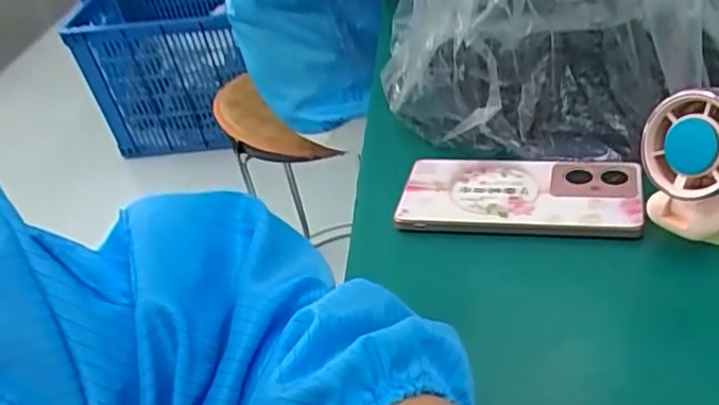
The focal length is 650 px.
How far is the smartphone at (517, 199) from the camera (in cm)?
45.4
